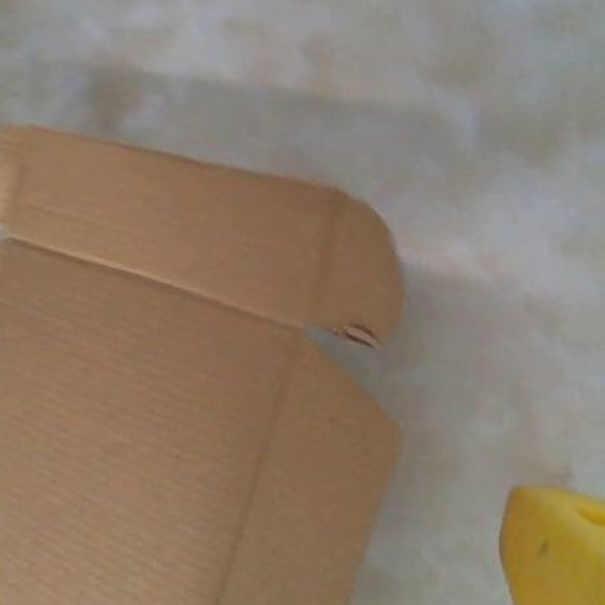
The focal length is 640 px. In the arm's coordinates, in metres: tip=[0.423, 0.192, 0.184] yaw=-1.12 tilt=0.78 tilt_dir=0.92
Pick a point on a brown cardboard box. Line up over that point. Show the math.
Brown cardboard box: pixel (109, 366)
Going straight down, the gripper lands at: (425, 461)
Gap right in the image ≈ -0.107 m
Gap up in the image ≈ 0.036 m
Image right, in the arm's axes = (cos(yaw), sin(yaw)) = (cos(-1.12), sin(-1.12)) = (0.436, -0.900)
Image up, in the arm's axes = (-sin(yaw), cos(yaw)) = (0.900, 0.436)
Move = gap right * image right + gap up * image up = -0.107 * (0.436, -0.900) + 0.036 * (0.900, 0.436) = (-0.014, 0.112) m
Target = tip + move = (0.423, 0.192) + (-0.014, 0.112) = (0.409, 0.304) m
Length of the move = sqrt((-0.014)^2 + 0.112^2) = 0.113 m
Lined up already (within 0.02 m)? 0.113 >= 0.02, so no
